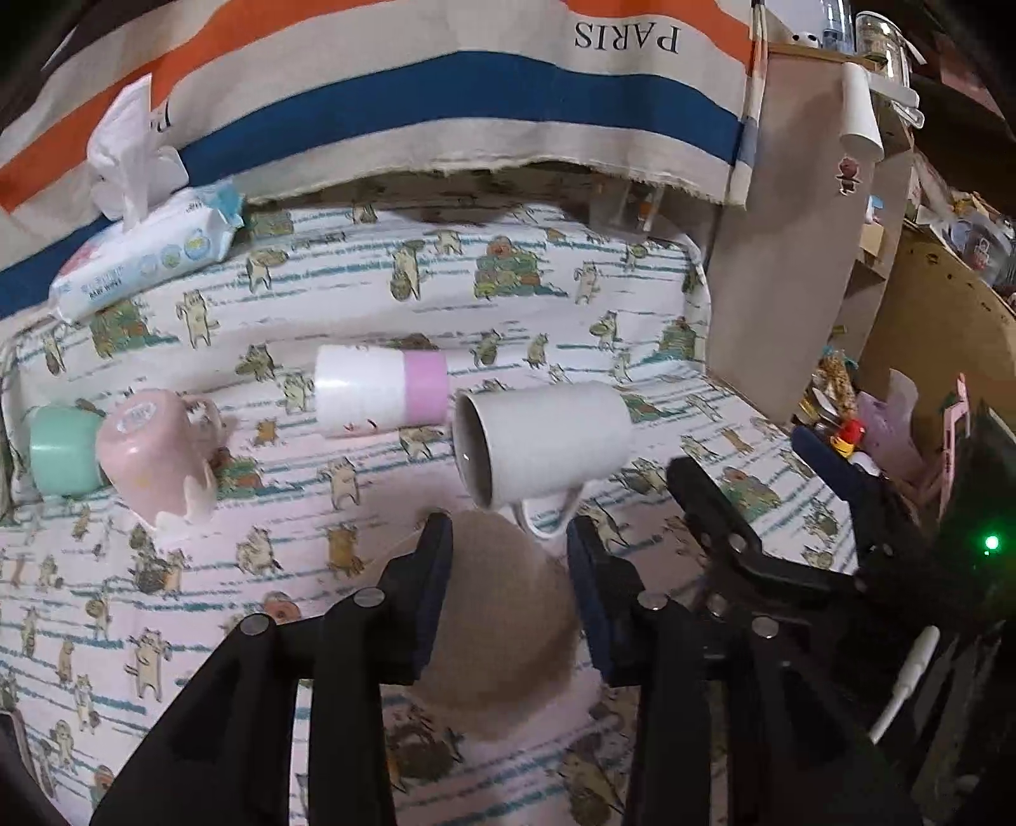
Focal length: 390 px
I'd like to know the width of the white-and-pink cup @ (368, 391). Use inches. 2.6 inches
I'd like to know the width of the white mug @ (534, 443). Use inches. 5.0 inches
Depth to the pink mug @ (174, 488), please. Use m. 0.192 metres
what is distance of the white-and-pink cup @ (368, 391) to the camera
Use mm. 284 millimetres
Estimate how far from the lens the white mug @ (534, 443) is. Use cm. 23.5 centimetres
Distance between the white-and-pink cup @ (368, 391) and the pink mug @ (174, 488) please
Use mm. 167 millimetres
